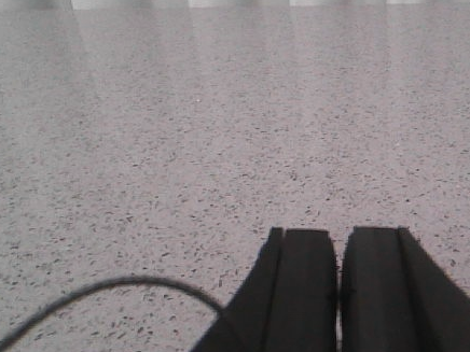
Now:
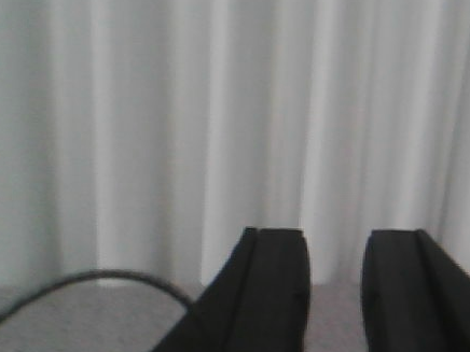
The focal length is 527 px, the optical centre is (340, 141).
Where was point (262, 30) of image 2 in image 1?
out of view
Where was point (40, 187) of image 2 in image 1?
out of view
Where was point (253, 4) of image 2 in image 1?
out of view
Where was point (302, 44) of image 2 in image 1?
out of view
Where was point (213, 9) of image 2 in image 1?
out of view
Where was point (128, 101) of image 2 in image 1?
out of view
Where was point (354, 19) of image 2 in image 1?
out of view
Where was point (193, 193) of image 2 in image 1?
out of view
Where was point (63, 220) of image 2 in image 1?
out of view
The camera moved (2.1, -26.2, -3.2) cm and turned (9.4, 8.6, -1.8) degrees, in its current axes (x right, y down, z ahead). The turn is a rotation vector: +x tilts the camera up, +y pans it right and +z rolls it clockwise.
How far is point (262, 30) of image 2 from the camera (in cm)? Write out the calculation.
In image 1: out of view, so can't triangulate
Depth ≈ 63.6 cm
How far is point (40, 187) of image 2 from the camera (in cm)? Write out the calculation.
In image 1: out of view, so can't triangulate
Depth ≈ 66.9 cm
